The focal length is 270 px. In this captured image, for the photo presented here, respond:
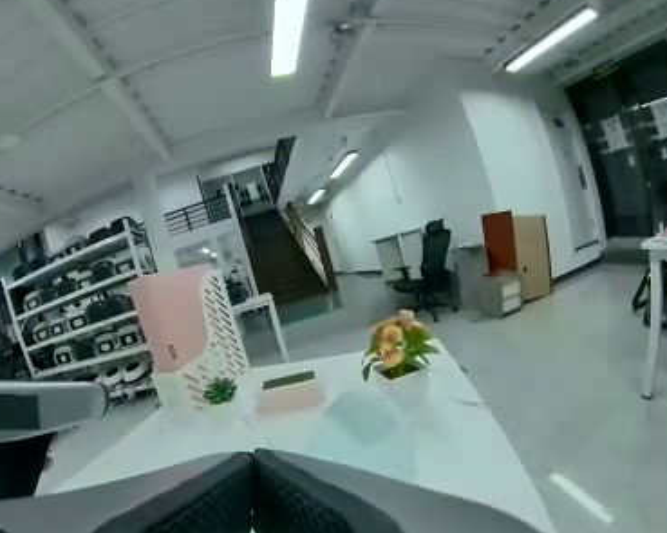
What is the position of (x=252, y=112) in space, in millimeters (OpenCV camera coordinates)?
(-864, -1854, 3014)

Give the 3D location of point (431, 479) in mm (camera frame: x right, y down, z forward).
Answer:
(122, 225, 252)

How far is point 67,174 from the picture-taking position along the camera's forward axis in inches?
85.73

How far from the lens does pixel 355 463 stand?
27.3 centimetres

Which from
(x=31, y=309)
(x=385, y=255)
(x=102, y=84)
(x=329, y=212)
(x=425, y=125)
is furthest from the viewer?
(x=329, y=212)

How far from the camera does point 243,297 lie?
2770mm

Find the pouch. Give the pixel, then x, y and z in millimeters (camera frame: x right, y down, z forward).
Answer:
(367, 416), at (53, 193, 333)

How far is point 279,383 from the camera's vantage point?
0.49 m

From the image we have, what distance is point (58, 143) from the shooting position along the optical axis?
5.617 ft

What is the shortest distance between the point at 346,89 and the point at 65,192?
368.9 cm

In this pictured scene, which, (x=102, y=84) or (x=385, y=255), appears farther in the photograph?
(x=385, y=255)

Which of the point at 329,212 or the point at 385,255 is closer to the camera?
the point at 385,255

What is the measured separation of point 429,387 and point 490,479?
0.715 feet

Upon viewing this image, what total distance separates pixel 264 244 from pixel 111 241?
239.4cm

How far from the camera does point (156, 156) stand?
278.4 cm

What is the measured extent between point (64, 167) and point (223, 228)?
89.51 inches

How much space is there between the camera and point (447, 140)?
3240 mm

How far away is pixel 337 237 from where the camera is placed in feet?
16.69
